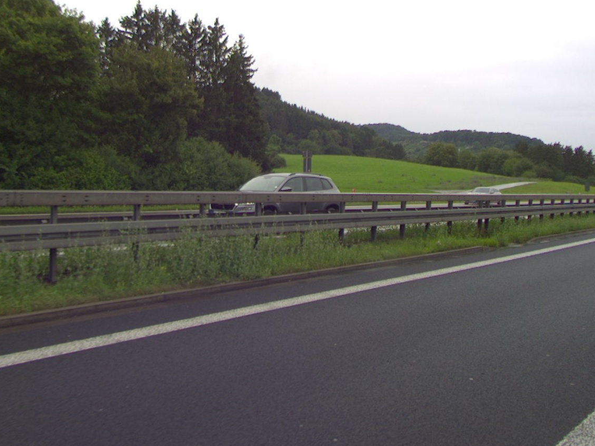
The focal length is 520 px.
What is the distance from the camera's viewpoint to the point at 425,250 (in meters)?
12.2

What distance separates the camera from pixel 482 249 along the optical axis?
1395 centimetres

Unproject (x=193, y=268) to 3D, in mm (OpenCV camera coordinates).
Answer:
(-1518, 638, 7495)

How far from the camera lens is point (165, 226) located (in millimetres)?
7864

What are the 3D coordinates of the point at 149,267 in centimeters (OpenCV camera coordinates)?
(-218, 63, 748)

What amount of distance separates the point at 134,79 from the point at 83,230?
2092 cm

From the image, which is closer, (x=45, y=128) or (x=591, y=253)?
(x=591, y=253)

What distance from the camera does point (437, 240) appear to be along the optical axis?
1316 centimetres

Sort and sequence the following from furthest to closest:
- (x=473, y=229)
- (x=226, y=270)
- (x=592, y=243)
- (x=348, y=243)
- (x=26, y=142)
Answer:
(x=26, y=142) > (x=473, y=229) > (x=592, y=243) > (x=348, y=243) > (x=226, y=270)

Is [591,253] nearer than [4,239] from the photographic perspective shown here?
No

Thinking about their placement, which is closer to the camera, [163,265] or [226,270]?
[163,265]

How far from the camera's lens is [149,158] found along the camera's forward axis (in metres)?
27.9

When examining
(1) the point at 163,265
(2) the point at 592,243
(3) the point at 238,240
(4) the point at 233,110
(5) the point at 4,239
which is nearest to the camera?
(5) the point at 4,239

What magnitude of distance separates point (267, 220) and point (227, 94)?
49.6 metres

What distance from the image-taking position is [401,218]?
1291 centimetres

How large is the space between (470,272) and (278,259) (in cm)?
349

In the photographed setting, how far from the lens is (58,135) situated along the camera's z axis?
22.8 m

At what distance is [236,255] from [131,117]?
1965 cm

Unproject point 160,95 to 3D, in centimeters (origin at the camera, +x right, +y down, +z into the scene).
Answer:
(-708, -634, 2597)

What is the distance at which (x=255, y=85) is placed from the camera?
61.4 m

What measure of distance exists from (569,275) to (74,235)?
8272 millimetres

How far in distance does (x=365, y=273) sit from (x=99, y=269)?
4643 mm

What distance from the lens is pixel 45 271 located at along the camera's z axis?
7.22 metres
